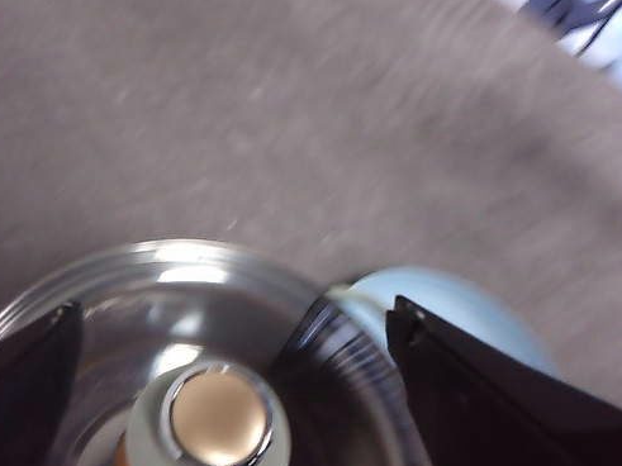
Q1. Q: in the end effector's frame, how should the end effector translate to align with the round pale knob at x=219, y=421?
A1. Move the gripper 0.006m to the left and 0.090m down.

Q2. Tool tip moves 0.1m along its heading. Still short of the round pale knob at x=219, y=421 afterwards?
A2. no

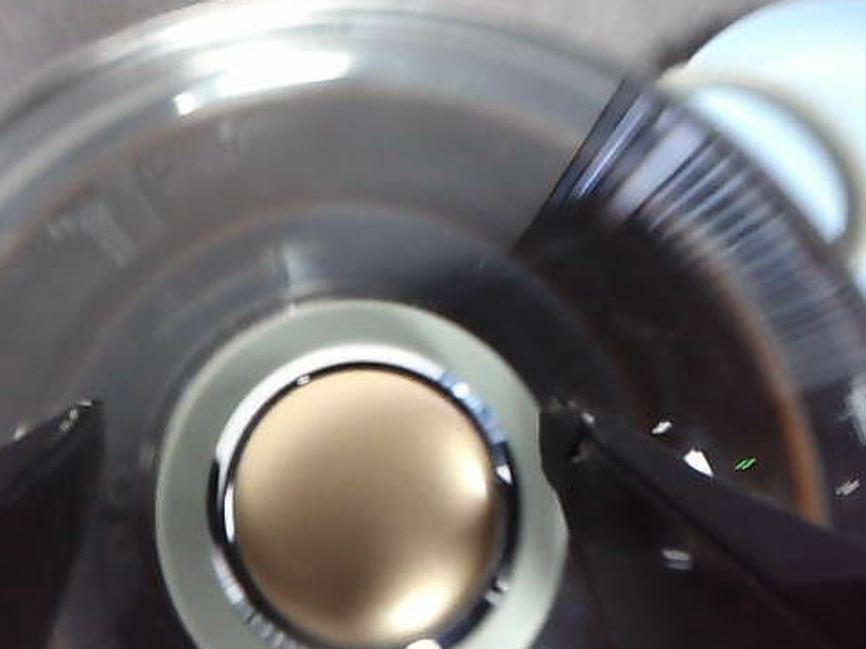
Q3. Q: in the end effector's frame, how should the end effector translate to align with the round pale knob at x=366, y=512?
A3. Move the gripper 0.006m to the right and 0.004m down.

